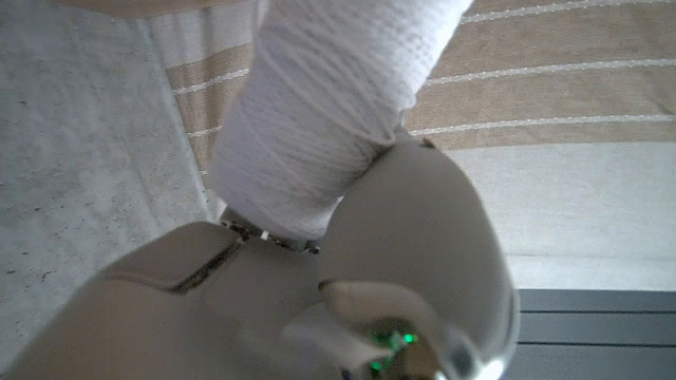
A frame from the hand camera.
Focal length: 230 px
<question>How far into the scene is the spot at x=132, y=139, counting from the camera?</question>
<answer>555 millimetres</answer>
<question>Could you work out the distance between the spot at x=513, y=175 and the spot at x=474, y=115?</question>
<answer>189 millimetres</answer>
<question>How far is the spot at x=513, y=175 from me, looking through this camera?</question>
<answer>613 millimetres</answer>
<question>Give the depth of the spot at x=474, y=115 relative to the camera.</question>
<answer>571 millimetres</answer>
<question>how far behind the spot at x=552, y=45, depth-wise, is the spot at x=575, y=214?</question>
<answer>123 millimetres</answer>
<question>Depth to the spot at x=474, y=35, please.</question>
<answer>515 millimetres</answer>
